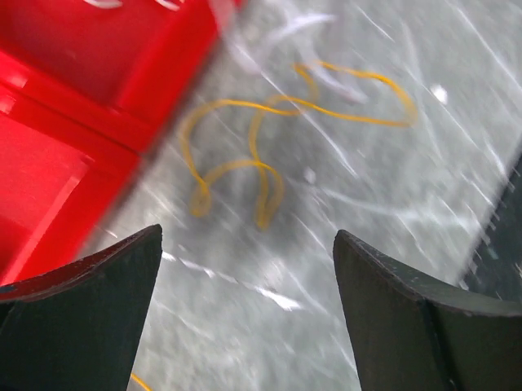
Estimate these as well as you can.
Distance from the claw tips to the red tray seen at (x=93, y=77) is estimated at 137 mm.
